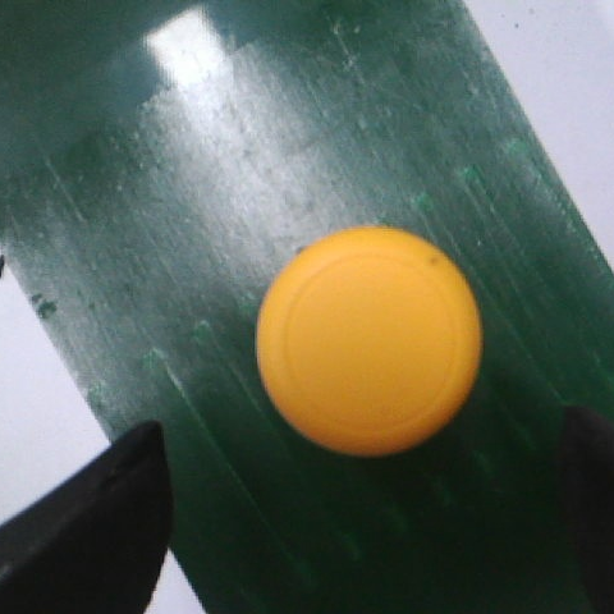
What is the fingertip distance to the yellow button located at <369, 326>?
27 millimetres

